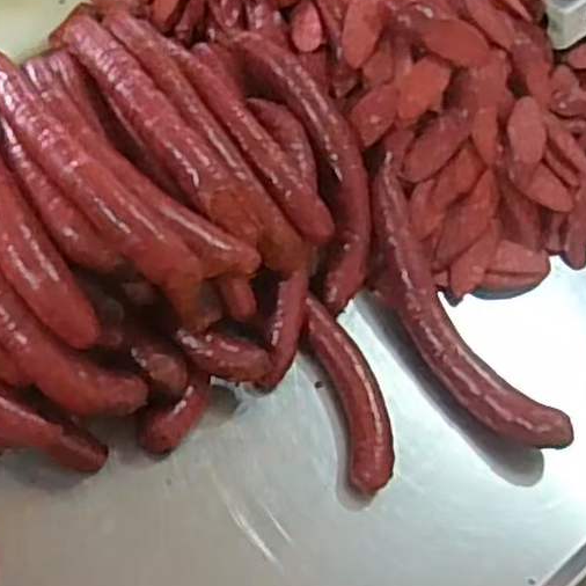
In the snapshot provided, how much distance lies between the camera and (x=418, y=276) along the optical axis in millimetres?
804

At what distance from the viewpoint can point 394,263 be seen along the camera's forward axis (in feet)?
2.657

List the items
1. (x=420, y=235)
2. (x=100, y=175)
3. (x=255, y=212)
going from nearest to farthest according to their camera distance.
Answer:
(x=100, y=175) → (x=255, y=212) → (x=420, y=235)

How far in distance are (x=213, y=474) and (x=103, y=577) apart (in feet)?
0.512

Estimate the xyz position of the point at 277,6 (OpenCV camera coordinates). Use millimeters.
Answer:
(-19, -299, 840)

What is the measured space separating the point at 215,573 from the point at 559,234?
49.3 cm

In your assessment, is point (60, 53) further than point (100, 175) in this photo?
Yes

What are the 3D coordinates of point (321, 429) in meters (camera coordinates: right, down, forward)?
(0.023, 0.126, 0.760)

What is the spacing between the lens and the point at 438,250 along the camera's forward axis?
84.2 centimetres

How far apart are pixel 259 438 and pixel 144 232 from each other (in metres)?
0.255

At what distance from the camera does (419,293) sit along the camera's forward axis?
2.629ft

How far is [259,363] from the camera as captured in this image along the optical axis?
28.49 inches

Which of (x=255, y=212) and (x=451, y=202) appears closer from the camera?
(x=255, y=212)

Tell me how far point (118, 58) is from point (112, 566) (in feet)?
1.572

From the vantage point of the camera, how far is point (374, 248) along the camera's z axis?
2.710ft

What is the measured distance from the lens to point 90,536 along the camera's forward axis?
2.518ft

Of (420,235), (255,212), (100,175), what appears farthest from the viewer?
(420,235)

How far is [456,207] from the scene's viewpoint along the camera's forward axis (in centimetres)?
84.2

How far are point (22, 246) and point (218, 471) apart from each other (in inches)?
11.30

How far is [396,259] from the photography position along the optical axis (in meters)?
0.809

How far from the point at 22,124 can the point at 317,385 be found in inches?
14.11

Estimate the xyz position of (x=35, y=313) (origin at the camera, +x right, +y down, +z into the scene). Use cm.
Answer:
(-19.9, 1.5, 60.2)
